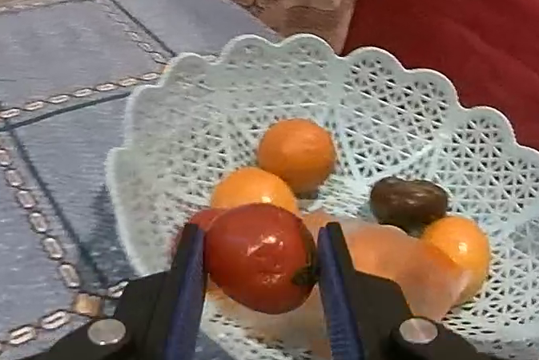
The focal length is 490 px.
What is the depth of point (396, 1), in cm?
107.9
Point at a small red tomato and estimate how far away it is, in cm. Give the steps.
Location: (259, 249)
Endpoints: (259, 203), (259, 311)
Apparent size = 311 − 203 = 108 px
Physical size ≈ 2.7 cm
Distance from the camera = focal length × physical size / apparent size = 490 × 2.7 / 108 = 12.2 cm
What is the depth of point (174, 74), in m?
0.235
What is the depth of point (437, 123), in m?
0.281
